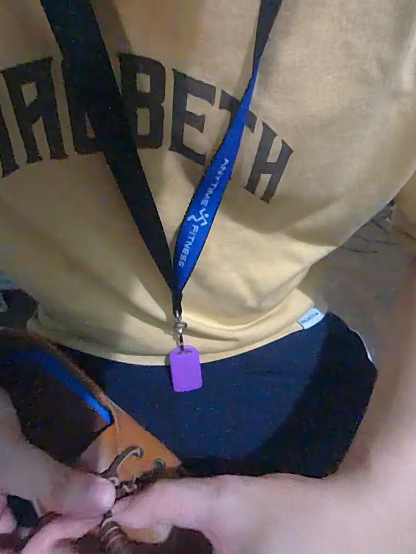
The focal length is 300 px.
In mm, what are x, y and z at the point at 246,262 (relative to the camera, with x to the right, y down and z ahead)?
(33, -14, 264)

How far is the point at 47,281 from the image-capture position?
23.2cm

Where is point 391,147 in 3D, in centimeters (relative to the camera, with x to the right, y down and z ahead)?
(11.3, -8.1, 19.0)

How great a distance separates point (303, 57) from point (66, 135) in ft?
0.42

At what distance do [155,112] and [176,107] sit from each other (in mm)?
14

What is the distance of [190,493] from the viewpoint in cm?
16.2

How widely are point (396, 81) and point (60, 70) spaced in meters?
0.17

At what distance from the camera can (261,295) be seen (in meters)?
0.28

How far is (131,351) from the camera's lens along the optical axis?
0.983 ft

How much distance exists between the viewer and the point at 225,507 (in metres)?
0.15

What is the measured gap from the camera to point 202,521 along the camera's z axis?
15.2cm

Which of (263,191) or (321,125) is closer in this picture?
(321,125)

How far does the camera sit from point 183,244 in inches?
8.37

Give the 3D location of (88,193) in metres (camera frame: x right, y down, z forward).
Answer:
(-0.077, -0.054, 0.190)

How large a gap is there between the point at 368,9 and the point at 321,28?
0.02 meters

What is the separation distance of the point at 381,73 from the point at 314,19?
0.04 m

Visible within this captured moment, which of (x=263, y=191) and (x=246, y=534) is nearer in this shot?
(x=246, y=534)

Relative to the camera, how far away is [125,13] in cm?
13.7

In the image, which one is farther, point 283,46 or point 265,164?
point 265,164

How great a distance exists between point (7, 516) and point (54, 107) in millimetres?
247

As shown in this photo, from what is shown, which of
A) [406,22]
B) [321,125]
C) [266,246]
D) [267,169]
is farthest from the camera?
[266,246]

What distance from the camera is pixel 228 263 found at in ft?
0.85

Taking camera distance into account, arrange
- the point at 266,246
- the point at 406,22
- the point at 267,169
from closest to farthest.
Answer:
the point at 406,22 → the point at 267,169 → the point at 266,246
